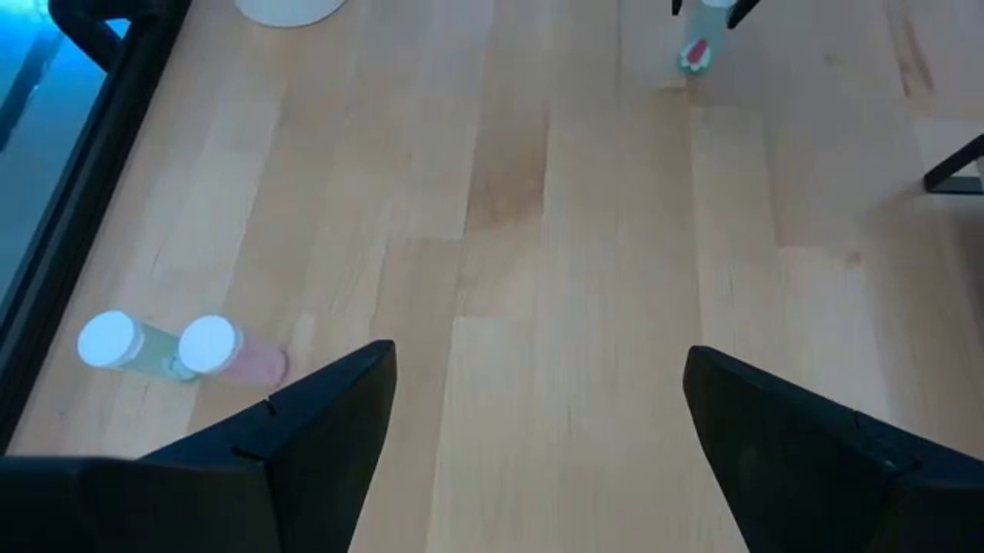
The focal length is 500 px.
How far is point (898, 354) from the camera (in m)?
0.27
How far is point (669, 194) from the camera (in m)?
0.31
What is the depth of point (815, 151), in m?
0.32
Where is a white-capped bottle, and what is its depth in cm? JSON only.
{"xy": [120, 344], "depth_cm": 23.1}
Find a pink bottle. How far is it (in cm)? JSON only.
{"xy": [220, 352], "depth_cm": 22.7}
